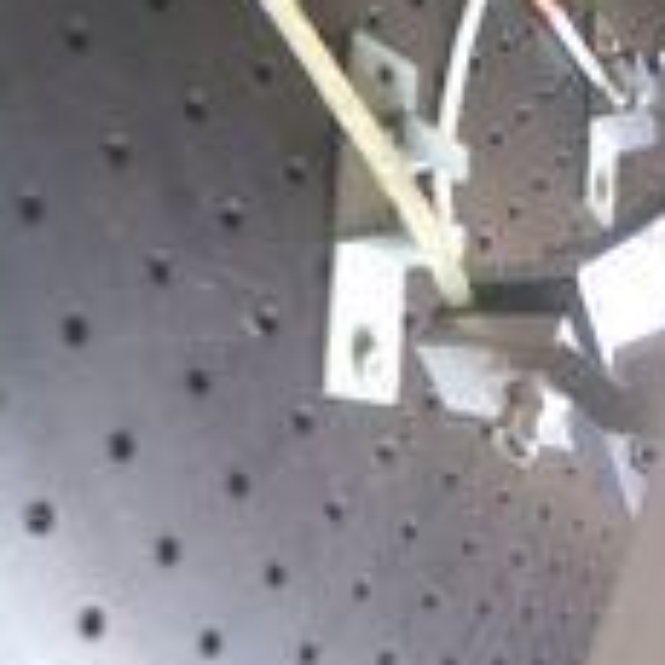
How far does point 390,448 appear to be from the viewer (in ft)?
0.651

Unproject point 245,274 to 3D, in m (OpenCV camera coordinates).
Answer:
(-0.024, -0.012, 0.163)

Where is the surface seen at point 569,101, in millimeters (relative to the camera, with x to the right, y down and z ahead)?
(116, -85, 275)

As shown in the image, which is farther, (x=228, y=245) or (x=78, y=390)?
(x=228, y=245)

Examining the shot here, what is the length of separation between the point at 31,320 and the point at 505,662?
211 mm

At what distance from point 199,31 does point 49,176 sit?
52 mm

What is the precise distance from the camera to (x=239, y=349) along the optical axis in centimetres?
16.2

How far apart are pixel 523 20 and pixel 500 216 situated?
76 millimetres

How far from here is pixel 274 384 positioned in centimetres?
16.9

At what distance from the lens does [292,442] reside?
0.172 meters

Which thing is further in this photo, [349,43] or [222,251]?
[349,43]

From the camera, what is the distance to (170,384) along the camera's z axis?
0.149 m

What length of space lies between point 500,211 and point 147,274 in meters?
0.146

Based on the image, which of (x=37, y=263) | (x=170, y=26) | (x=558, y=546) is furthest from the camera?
(x=558, y=546)

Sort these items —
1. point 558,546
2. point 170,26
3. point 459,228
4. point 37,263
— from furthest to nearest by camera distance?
point 558,546, point 459,228, point 170,26, point 37,263

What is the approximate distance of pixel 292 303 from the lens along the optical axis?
0.173 meters

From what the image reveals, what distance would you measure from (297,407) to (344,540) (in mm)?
36

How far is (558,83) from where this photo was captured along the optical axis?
0.883 feet

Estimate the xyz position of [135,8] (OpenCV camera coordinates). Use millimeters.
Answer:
(-51, -63, 143)

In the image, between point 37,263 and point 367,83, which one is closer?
point 37,263

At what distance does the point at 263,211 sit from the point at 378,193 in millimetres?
42

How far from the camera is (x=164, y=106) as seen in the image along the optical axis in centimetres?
14.8

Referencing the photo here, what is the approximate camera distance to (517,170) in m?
0.244
